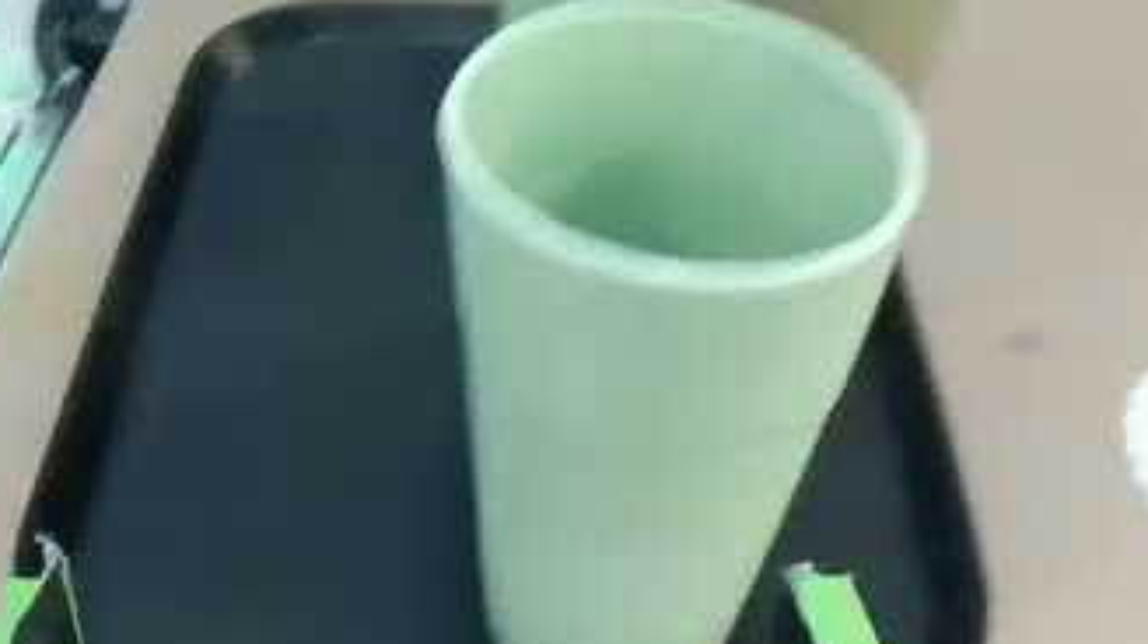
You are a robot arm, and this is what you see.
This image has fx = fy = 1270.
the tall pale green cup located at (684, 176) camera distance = 10.6 inches.
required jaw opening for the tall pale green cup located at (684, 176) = 2.9 inches.
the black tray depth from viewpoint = 14.1 inches.
